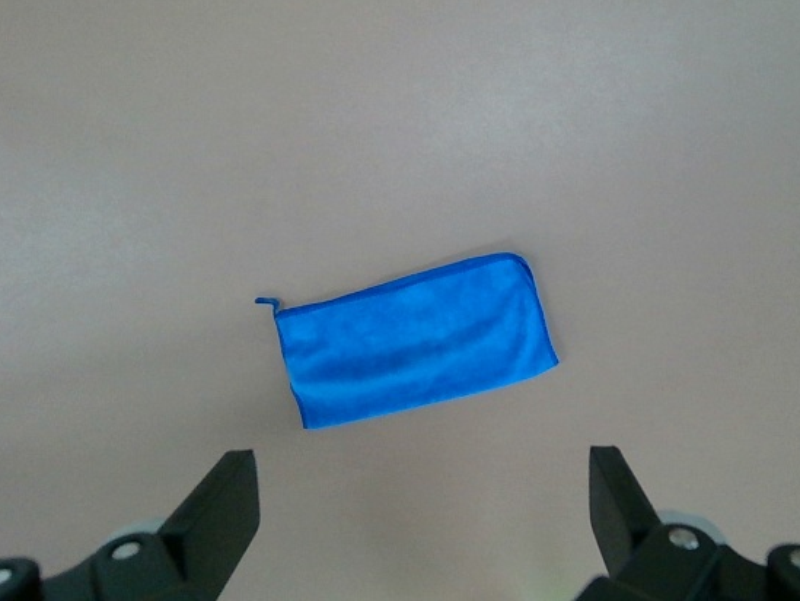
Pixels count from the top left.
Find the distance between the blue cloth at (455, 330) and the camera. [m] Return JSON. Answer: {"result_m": 0.608}
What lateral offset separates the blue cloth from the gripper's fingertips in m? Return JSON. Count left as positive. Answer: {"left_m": -0.009}
